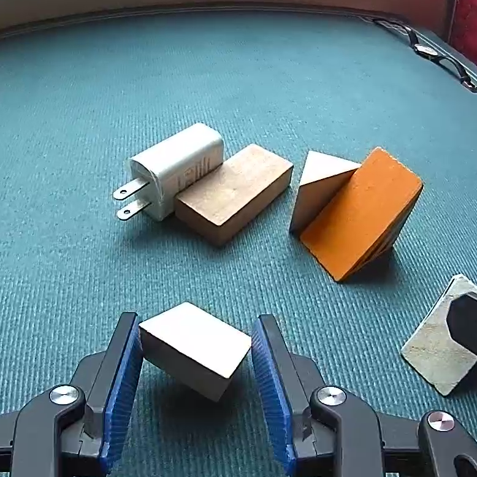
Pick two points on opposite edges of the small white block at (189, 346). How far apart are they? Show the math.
Actual size ~ 2.3 cm
Edge pixels: (172, 377), (208, 313)
Apparent size = sqrt((208 - 172)**2 + (377 - 313)**2) = 73 px
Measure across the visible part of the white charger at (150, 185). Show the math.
Actual size ~ 6.1 cm
Edge pixels: (118, 217), (209, 127)
Apparent size = sqrt((209 - 118)**2 + (217 - 127)**2) = 128 px
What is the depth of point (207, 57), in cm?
31.1
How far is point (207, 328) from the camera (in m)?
0.112
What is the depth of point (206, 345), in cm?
10.6
